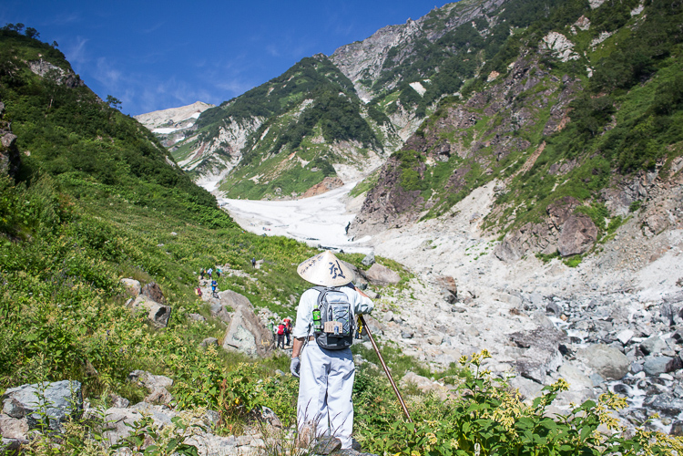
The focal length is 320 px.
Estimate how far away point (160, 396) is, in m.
4.141
